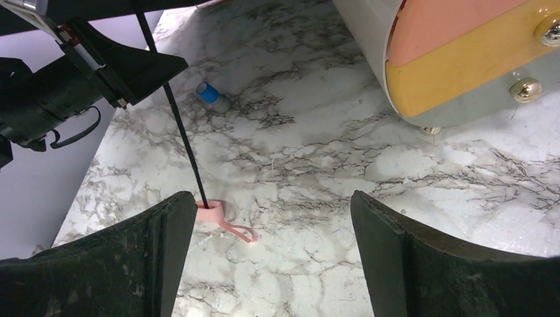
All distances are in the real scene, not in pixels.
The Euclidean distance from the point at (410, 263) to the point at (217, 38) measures 26.1 in.
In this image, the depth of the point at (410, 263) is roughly 3.1 in.
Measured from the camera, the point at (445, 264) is 2.4 in away.
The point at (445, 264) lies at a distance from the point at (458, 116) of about 11.3 in.
